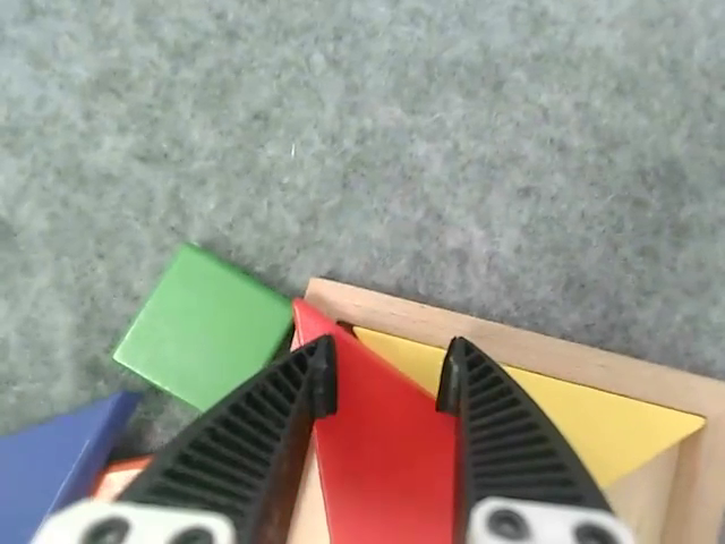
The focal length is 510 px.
depth at the red triangle at (380, 443): 136 mm
depth reading for the point at (585, 142): 153 mm
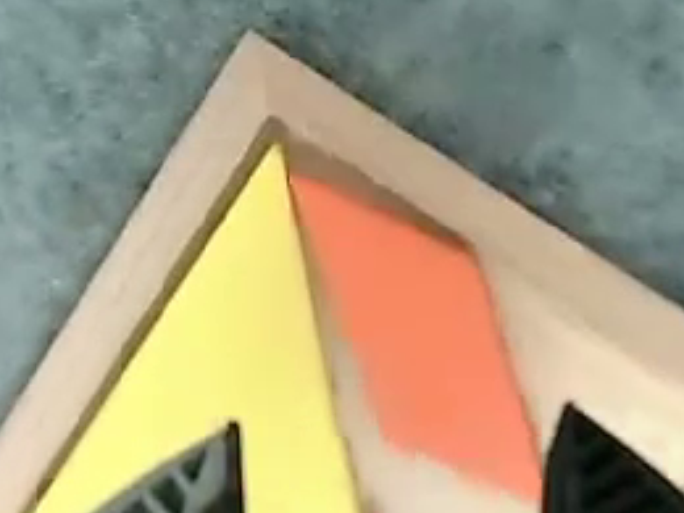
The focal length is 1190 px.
depth at the yellow triangle at (230, 374): 194 mm
depth reading for the point at (188, 140): 183 mm
